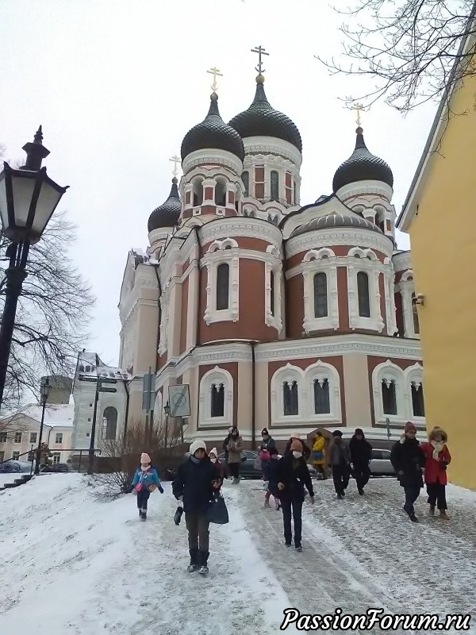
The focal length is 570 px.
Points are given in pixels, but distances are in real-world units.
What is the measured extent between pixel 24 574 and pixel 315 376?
1735 centimetres

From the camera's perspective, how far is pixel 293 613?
16.0ft

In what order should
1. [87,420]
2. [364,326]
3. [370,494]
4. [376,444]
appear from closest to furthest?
[370,494] < [376,444] < [364,326] < [87,420]

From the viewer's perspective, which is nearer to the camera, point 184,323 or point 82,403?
point 184,323

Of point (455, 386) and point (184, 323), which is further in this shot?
point (184, 323)

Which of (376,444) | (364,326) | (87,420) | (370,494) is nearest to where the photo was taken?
(370,494)

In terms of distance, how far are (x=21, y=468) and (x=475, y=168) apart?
107 ft

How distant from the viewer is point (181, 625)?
480 cm

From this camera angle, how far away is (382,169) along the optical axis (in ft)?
129

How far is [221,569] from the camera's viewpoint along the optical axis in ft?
21.4

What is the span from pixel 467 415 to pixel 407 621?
8003 mm

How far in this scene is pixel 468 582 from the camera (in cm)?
586

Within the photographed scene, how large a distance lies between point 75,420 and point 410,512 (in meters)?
28.9

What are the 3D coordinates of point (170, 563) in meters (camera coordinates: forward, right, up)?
(6.82, -0.81, -2.93)

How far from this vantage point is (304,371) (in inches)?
966

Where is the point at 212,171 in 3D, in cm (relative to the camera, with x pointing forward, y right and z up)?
(3319, -149, 842)

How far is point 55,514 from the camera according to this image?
13773mm

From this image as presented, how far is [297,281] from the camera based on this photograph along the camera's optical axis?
29.2 metres

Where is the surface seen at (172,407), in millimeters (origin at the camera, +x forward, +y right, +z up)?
(13383, -1527, -2101)

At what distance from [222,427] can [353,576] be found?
1851 centimetres

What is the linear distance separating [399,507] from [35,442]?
59.4m

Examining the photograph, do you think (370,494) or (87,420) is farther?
(87,420)

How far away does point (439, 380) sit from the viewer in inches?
530
